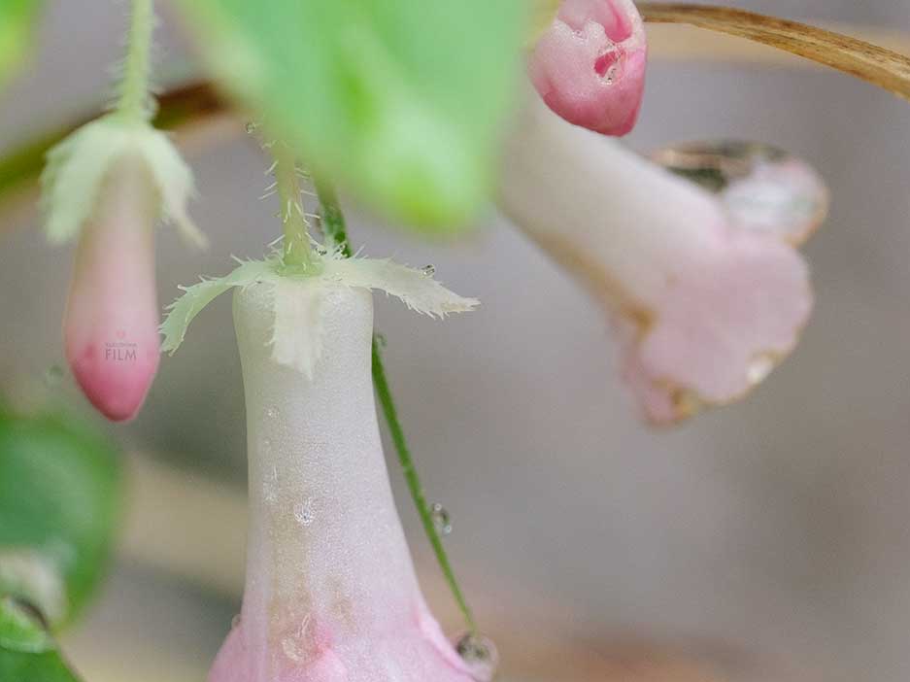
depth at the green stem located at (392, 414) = 8.7 centimeters
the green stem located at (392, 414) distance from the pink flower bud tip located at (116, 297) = 1.5 centimeters
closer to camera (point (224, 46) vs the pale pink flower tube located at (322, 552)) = point (224, 46)
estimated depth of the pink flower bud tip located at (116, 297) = 7.6 centimeters
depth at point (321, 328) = 8.5 centimeters
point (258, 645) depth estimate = 8.8 centimeters
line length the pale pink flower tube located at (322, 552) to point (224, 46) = 3.3 centimeters
